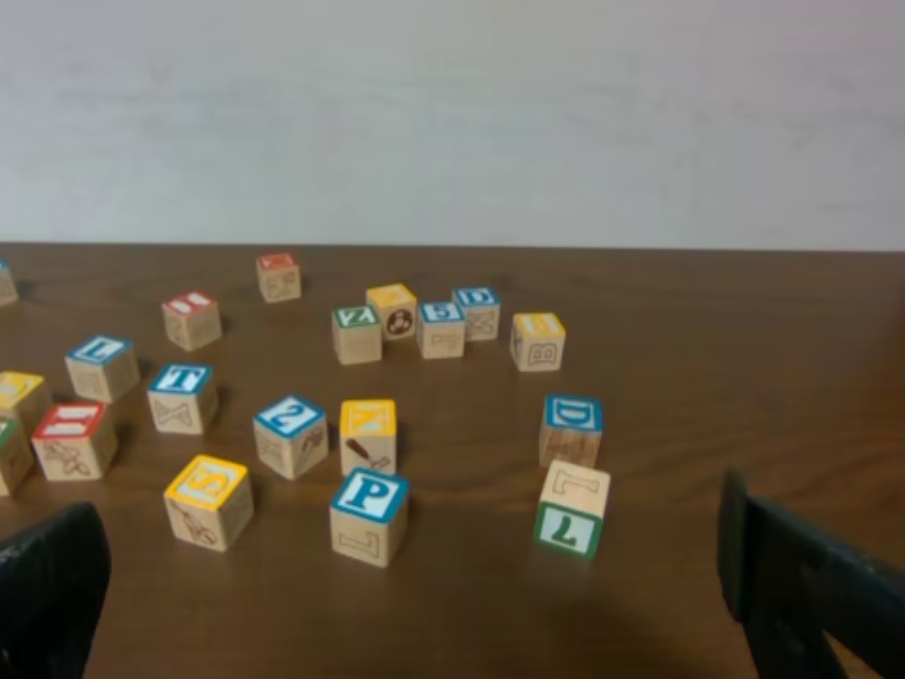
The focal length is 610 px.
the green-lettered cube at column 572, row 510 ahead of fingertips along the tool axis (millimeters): 159
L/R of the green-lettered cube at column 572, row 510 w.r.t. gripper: right
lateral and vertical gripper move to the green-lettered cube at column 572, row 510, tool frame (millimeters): right by 78, down by 125
